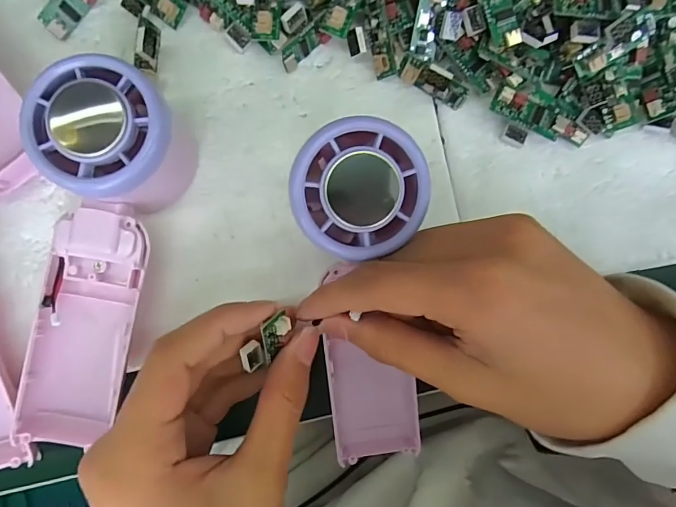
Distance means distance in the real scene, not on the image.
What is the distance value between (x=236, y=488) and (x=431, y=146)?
18.5cm

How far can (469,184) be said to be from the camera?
23.6 centimetres

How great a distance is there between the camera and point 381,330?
0.182 m

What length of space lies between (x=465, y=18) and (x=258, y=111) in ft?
0.377

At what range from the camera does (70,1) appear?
0.731ft

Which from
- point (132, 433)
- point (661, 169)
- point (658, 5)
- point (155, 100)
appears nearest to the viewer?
point (132, 433)

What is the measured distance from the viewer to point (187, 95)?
0.752ft

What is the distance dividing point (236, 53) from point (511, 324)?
0.192 m

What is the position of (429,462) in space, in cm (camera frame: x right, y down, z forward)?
(6.5, 14.7, 30.6)

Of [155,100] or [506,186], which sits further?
[506,186]

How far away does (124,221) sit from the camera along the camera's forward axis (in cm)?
18.9

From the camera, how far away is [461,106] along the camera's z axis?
0.780 ft

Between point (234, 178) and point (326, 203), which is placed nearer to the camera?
point (326, 203)

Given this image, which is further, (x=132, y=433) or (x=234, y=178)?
(x=234, y=178)

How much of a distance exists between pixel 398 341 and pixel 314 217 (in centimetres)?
6.1

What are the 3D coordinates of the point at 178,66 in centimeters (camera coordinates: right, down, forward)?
(-8.4, -9.9, 23.1)

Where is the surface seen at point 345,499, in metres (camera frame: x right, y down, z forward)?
(0.005, 0.175, 0.307)

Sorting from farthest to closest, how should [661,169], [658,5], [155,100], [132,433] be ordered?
[661,169] → [658,5] → [155,100] → [132,433]

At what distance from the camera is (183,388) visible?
0.158 m

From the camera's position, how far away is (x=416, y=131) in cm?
23.6

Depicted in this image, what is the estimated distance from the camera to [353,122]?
16.8 centimetres

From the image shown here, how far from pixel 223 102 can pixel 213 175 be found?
0.130 feet

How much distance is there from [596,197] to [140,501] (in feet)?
0.827
